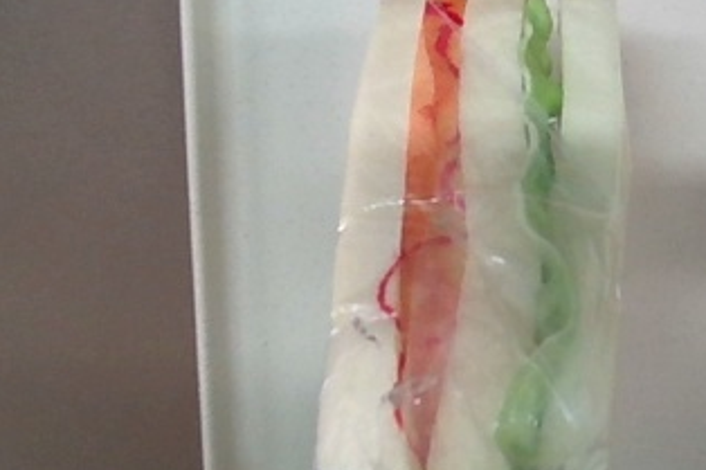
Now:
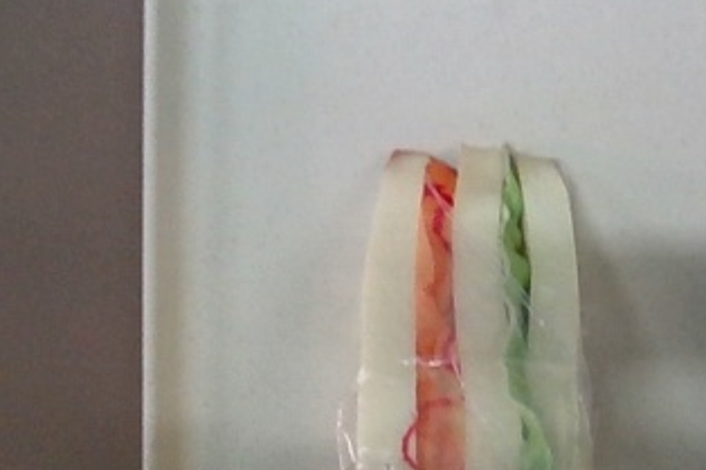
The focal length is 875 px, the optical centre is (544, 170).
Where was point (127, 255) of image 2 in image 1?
[164, 101]
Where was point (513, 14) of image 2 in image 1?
out of view
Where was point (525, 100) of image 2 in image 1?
out of view
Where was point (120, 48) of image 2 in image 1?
out of view
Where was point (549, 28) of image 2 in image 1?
out of view
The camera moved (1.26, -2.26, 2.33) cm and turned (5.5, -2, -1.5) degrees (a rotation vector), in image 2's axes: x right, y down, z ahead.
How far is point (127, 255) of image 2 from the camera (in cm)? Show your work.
Same point in image 1: (164, 101)
Lens distortion: small
Without the rotation = (164, 101) rotated by (-5.5, 2, 1.5) degrees = (202, 176)
Disparity in y = 176 - 255 = -79 px
Pixels from centre = 176 - 170 = 6 px
Depth = (focal length · move down - pixels from centre · move ahead) / disparity = (875 · (-2.26) - 6 · 2.33) / (-79) = (-1977.5 - 13.98) / (-79) = -1991.48 / (-79) = 25.2 cm
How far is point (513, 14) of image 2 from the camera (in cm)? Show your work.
Same point in image 1: out of view, so can't triangulate
Estimated depth ≈ 22.7 cm
